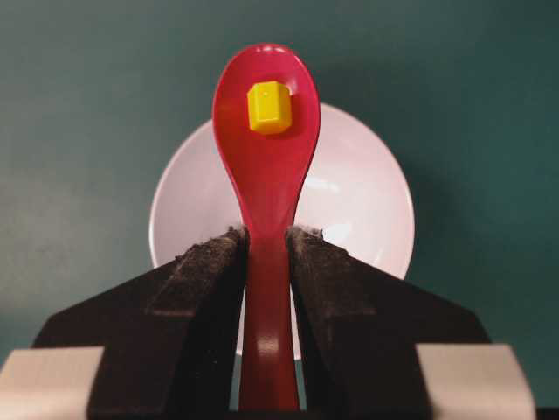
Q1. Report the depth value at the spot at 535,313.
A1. 371 millimetres

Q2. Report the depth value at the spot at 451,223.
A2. 390 millimetres

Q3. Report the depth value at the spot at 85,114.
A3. 434 millimetres

